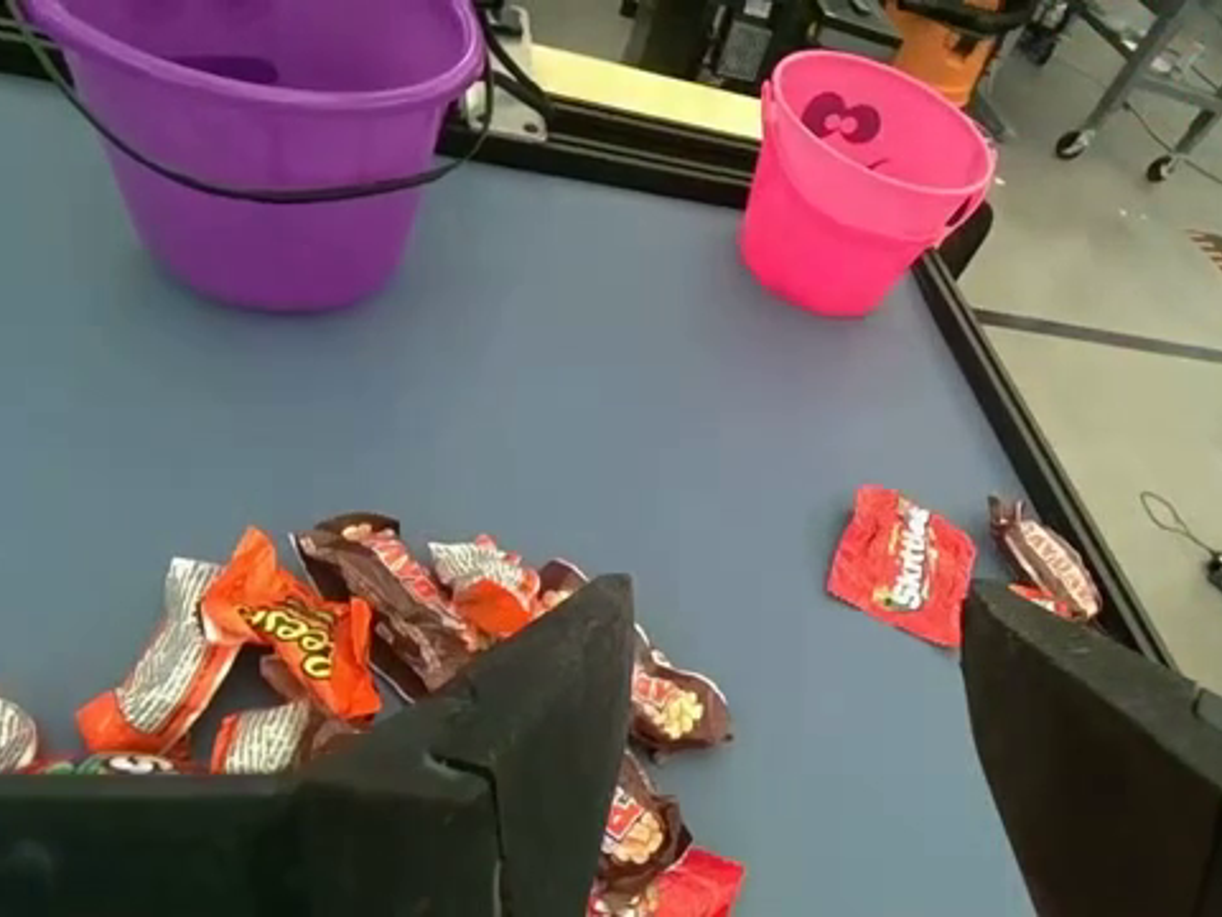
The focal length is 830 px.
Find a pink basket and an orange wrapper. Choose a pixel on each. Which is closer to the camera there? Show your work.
Pink basket: at (869, 177), depth: about 45.5 cm
Orange wrapper: at (266, 610), depth: about 27.0 cm
Compare the depths: 27.0 < 45.5
Closer: orange wrapper
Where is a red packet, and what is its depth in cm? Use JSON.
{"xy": [905, 559], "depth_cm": 42.0}
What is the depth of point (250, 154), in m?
0.302
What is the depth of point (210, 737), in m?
0.266
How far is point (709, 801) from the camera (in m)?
0.314
